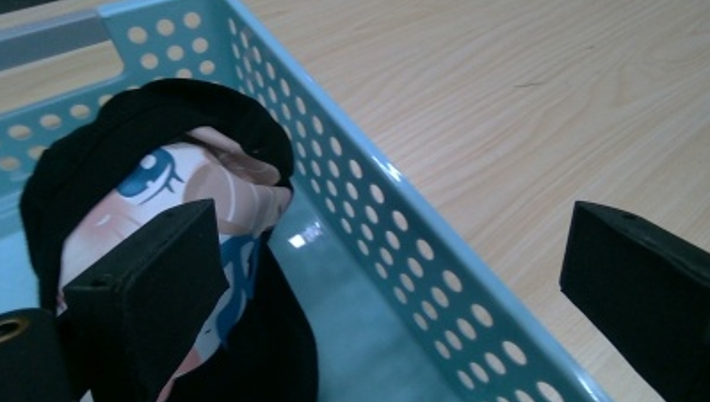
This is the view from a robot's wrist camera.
Input: For my depth test, please say which of the blue eye seen at (146,173) and the basket wall seen at (381,216) is the farther object.
Output: basket wall
Input: Who is nearer to the camera, the spot at pixel (169,312) or the spot at pixel (577,175)?
Output: spot at pixel (169,312)
Input: The spot at pixel (577,175) to the spot at pixel (458,144), how far (centimeters)? No need to be exact. Number only.
Output: 8
